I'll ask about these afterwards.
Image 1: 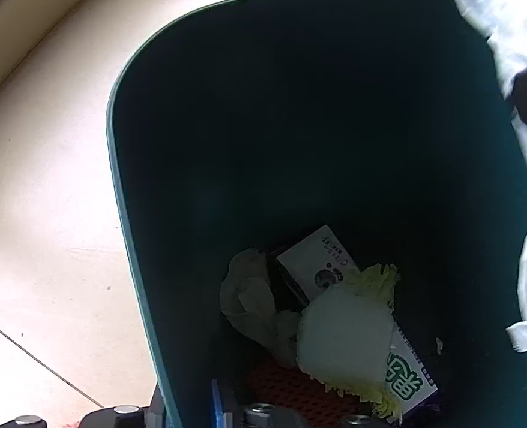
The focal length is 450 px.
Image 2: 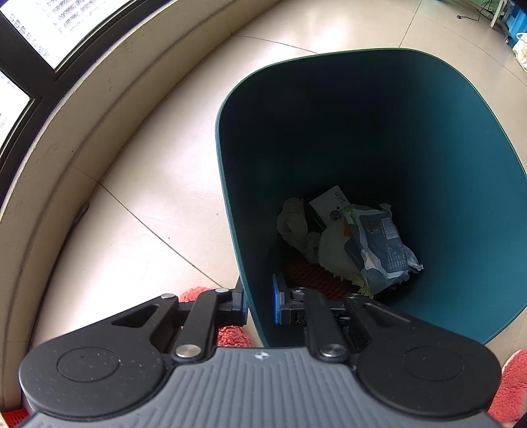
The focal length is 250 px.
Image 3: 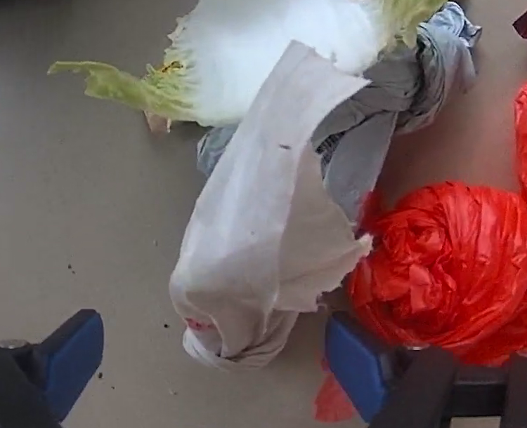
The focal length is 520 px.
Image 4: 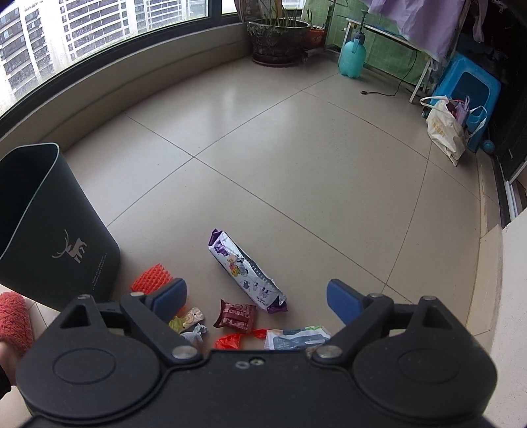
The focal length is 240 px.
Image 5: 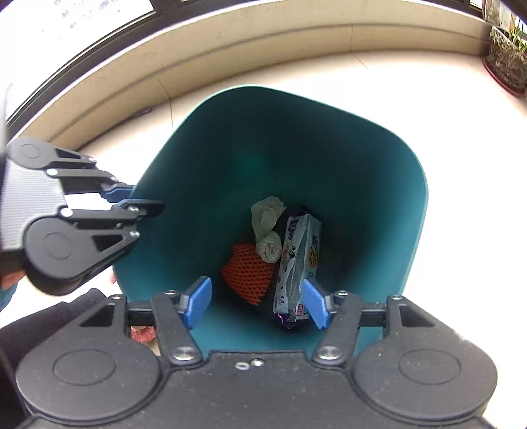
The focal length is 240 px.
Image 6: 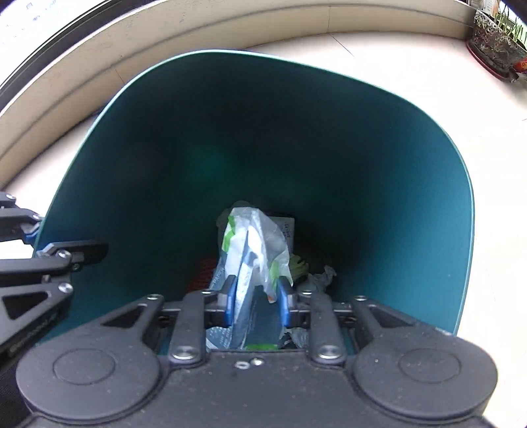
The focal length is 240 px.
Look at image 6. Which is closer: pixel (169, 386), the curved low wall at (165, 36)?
pixel (169, 386)

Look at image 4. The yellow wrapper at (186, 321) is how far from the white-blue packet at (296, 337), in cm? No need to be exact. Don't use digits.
twenty centimetres

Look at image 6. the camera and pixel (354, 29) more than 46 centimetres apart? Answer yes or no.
yes

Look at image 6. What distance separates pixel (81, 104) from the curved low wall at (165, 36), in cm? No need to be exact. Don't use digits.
thirty-five centimetres

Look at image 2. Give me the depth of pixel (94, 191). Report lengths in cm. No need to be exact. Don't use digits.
fifty centimetres

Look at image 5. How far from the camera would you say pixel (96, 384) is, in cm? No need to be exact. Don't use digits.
four centimetres

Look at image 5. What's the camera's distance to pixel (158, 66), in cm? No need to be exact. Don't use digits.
fifty-nine centimetres

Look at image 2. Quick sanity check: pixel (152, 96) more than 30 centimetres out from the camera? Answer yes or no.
yes

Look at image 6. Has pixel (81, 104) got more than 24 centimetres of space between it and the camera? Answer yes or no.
yes

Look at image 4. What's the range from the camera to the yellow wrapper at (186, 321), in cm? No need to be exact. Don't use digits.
forty-three centimetres

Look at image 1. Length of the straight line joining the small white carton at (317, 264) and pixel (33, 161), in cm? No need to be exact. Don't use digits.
thirty-five centimetres

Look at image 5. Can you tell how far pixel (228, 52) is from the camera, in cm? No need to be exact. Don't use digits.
sixty-two centimetres

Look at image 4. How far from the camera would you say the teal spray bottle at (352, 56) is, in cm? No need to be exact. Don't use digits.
one hundred ten centimetres

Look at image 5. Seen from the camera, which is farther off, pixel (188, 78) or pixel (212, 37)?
pixel (188, 78)

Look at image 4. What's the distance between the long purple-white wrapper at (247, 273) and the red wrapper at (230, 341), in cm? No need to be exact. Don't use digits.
twelve centimetres

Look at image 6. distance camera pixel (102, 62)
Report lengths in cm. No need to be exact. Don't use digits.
fifty-one centimetres

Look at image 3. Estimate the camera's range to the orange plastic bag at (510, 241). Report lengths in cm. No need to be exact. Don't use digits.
nineteen centimetres

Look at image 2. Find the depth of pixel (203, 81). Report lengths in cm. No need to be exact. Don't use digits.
fifty-six centimetres

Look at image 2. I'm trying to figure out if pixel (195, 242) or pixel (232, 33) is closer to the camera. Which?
pixel (195, 242)

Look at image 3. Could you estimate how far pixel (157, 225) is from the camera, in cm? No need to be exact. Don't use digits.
twenty-four centimetres

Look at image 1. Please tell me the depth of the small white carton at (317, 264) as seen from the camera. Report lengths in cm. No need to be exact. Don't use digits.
thirty-four centimetres

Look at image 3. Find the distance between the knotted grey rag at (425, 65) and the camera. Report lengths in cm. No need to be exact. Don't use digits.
eighteen centimetres

